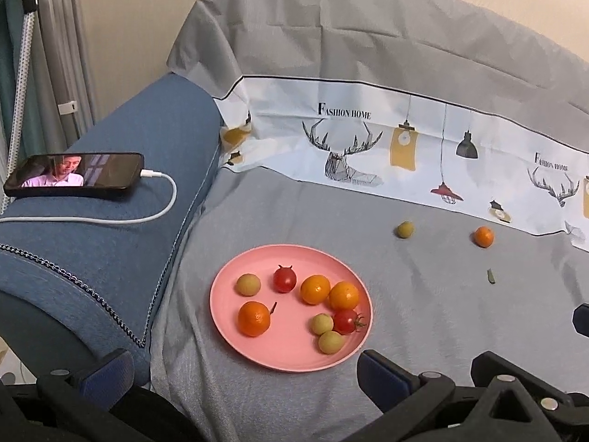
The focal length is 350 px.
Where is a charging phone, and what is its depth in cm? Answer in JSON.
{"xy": [106, 173], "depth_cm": 33.7}
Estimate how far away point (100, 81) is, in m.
0.911
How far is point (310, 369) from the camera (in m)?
0.347
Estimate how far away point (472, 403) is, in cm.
7.8
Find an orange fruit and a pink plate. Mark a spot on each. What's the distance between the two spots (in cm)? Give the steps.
Orange fruit: at (314, 290), depth ≈ 41.7 cm
Pink plate: at (286, 347), depth ≈ 38.3 cm
Difference across the image ≈ 7.3 cm
Depth difference = 41.7 - 38.3 = 3.4 cm
Total distance = √(difference across the image² + depth difference²) = √(7.3² + 3.4²) = 8.1 cm
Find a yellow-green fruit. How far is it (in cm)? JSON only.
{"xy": [247, 284], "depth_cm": 42.7}
